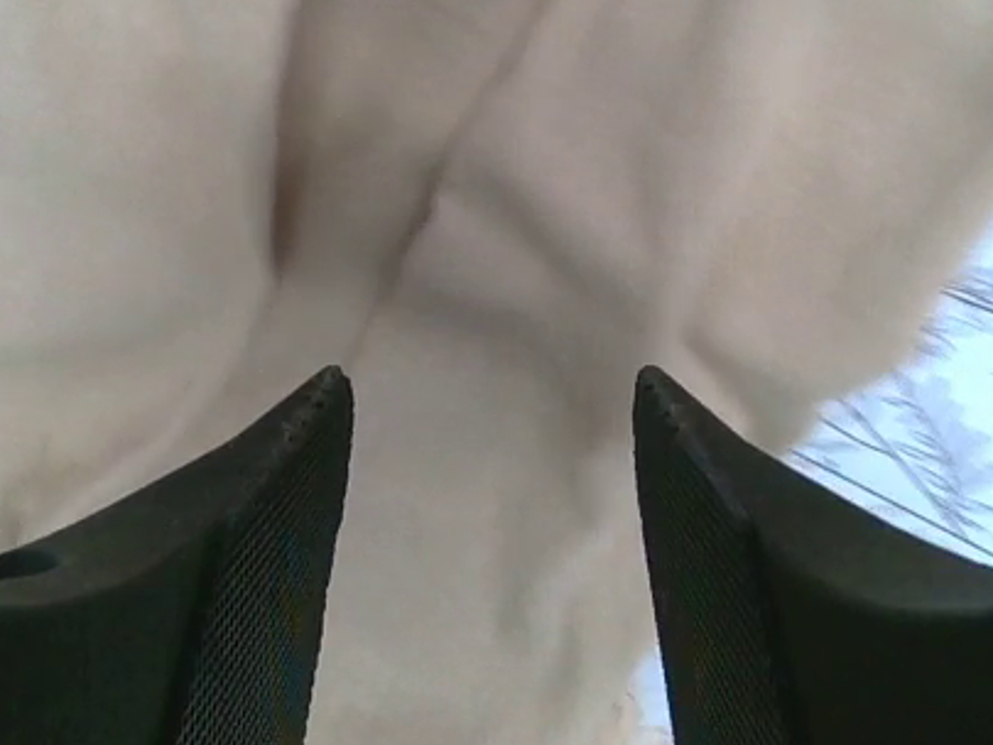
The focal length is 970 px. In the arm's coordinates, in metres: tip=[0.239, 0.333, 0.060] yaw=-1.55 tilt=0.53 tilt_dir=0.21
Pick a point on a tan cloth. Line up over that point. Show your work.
Tan cloth: at (489, 40)
Spot straight below the gripper: (516, 288)
Offset right in the image ≈ -0.005 m
Offset up in the image ≈ 0.048 m
Image right, in the arm's axes = (cos(yaw), sin(yaw)) = (cos(-1.55), sin(-1.55)) = (0.021, -1.000)
Image up, in the arm's axes = (-sin(yaw), cos(yaw)) = (1.000, 0.021)
Move = offset right × image right + offset up × image up = -0.005 × (0.021, -1.000) + 0.048 × (1.000, 0.021) = (0.048, 0.006) m
Target = tip + move = (0.239, 0.333) + (0.048, 0.006) = (0.287, 0.339) m
Distance to move = √(0.048² + 0.006²) = 0.048 m
Lined up to begin with (within 0.02 m)? 0.048 ≥ 0.02, so no
